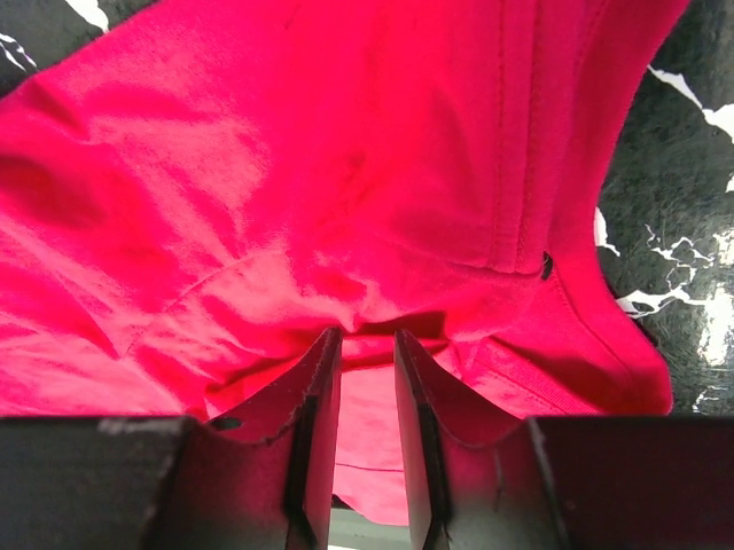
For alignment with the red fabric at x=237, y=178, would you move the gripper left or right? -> left
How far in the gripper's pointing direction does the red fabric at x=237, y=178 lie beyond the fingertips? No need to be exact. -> 4 centimeters
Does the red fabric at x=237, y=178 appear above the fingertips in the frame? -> yes
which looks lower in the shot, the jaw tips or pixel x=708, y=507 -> pixel x=708, y=507
